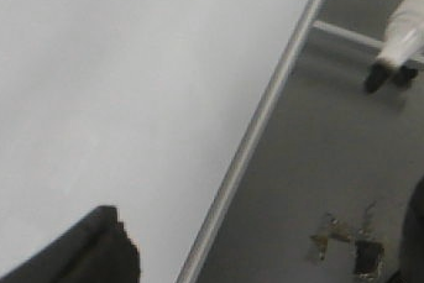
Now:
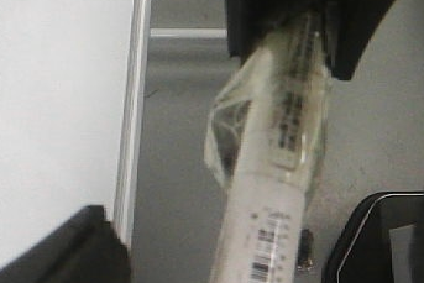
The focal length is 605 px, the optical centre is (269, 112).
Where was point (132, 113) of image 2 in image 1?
[296, 35]
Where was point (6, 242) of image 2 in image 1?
[184, 78]
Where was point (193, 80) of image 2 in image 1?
[323, 77]
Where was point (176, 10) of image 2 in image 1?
[330, 12]
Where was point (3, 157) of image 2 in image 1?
[203, 17]
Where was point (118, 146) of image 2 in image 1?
[276, 55]
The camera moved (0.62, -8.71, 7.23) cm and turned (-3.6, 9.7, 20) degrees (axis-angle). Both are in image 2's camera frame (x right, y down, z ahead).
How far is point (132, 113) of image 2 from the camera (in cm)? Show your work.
Same point in image 1: (296, 35)
Lens distortion: small
Corrected for the turn = (296, 35) rotated by (3.6, -9.7, -20) degrees = (160, 9)
Disparity in y = 9 - 113 = -104 px
Pixels from centre = 9 - 112 = -103 px
Depth = (focal length * move down - pixels from centre * move ahead) / disparity = (605 * (-8.71) - (-103) * 7.23) / (-104) = (-5269.55 - (-744.69)) / (-104) = -4524.86 / (-104) = 43.5 cm
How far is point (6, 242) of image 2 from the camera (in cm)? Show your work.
Same point in image 1: (184, 78)
Lens distortion: small
Corrected for the turn = (184, 78) rotated by (3.6, -9.7, -20) degrees = (64, 89)
Disparity in y = 89 - 242 = -153 px
Pixels from centre = 89 - 112 = -23 px
Depth = (focal length * move down - pixels from centre * move ahead) / disparity = (605 * (-8.71) - (-23) * 7.23) / (-153) = (-5269.55 - (-166.29)) / (-153) = -5103.26 / (-153) = 33.4 cm
